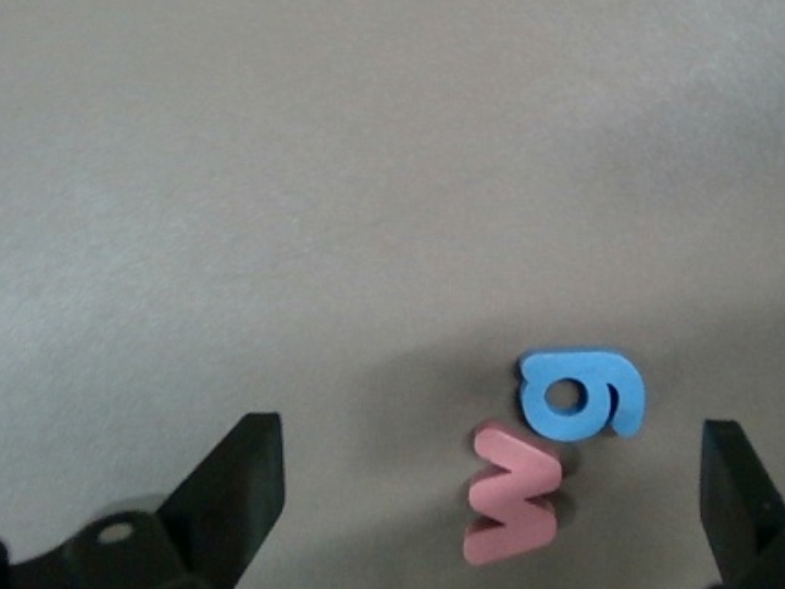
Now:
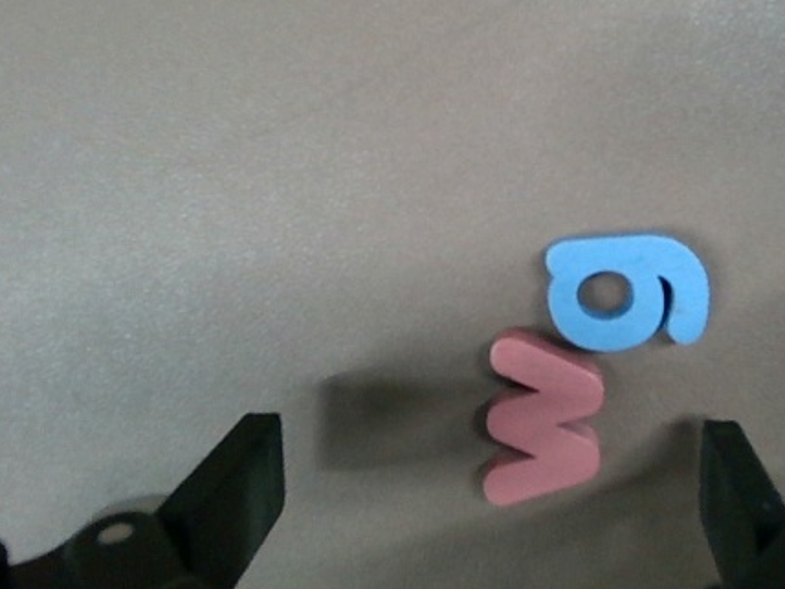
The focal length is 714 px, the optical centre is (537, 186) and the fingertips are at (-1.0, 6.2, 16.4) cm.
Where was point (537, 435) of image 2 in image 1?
[507, 507]
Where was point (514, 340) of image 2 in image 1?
[493, 429]
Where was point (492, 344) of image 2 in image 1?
[475, 431]
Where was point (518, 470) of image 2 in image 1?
[491, 535]
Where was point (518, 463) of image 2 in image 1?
[491, 529]
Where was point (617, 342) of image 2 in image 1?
[574, 434]
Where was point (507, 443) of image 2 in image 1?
[483, 512]
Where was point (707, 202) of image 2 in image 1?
[645, 320]
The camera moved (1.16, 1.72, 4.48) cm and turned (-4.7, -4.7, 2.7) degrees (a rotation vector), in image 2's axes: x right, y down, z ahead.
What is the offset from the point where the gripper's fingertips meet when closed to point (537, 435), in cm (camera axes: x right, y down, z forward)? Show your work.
In image 1: (507, 507)
Lens distortion: small
Without the rotation = (507, 507) rotated by (4.7, 4.7, -2.7) degrees = (579, 439)
Shift in x = 579 - 537 = 42 px
Pixels from centre = 579 - 537 = 42 px
Depth = (focal length * move right - pixels from centre * move ahead) / shift = (714 * 1.16 - 42 * 4.48) / 42 = (828.24 - 188.16) / 42 = 640.08 / 42 = 15.2 cm
Right of the camera = (x - centre x) * depth / focal length = (537 - 537) * 15.2 / 714 = 0.0 cm
Down from the camera = (y - centre y) * depth / focal length = (435 - 186) * 15.2 / 714 = 5.3 cm
From the fingertips = (right, down, depth) - fingertips = (0.0, 5.3, 15.2) - (-1.0, 6.2, 16.4) = (1.0, -0.9, -1.2) cm
Between the fingers? yes
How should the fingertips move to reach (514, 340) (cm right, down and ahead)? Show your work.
In image 1: (493, 429)
Lens distortion: small
Without the rotation = (493, 429) rotated by (4.7, 4.7, -2.7) degrees = (562, 365)
Shift in x = 562 - 514 = 48 px
Pixels from centre = 562 - 537 = 25 px
Depth = (focal length * move right - pixels from centre * move ahead) / shift = (714 * 1.16 - 25 * 4.48) / 48 = (828.24 - 112) / 48 = 716.24 / 48 = 14.9 cm
Right of the camera = (x - centre x) * depth / focal length = (514 - 537) * 14.9 / 714 = -0.5 cm
Down from the camera = (y - centre y) * depth / focal length = (340 - 186) * 14.9 / 714 = 3.2 cm
From the fingertips = (right, down, depth) - fingertips = (-0.5, 3.2, 14.9) - (-1.0, 6.2, 16.4) = (0.5, -3.0, -1.5) cm
Between the fingers? no
